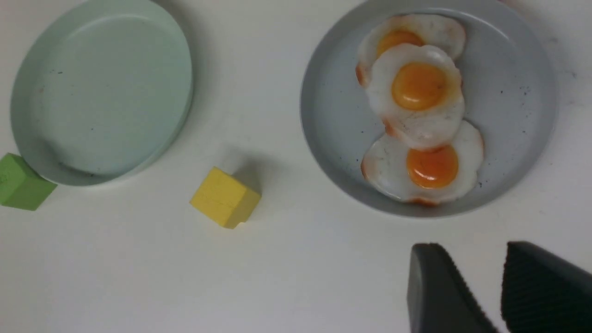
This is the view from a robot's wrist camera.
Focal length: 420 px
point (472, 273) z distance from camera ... 29.6 cm
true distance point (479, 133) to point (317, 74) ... 13.4 cm
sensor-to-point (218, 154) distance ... 36.3 cm
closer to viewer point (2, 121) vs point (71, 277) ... point (71, 277)
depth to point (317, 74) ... 34.6 cm
